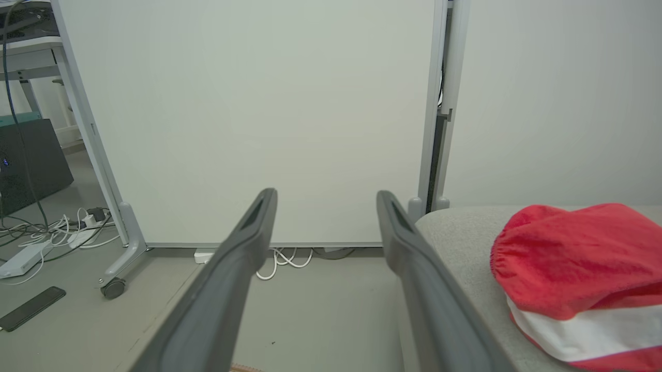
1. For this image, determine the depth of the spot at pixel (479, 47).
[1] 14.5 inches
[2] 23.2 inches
[2]
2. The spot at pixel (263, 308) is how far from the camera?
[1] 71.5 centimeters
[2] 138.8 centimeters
[1]
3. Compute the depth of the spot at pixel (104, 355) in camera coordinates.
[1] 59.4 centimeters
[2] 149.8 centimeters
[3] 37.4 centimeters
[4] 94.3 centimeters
[1]
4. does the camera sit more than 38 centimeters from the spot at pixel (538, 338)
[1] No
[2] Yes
[1]
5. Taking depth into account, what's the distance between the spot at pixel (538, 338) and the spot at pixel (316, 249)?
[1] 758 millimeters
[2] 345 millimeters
[1]
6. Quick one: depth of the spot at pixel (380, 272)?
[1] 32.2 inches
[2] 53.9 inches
[1]
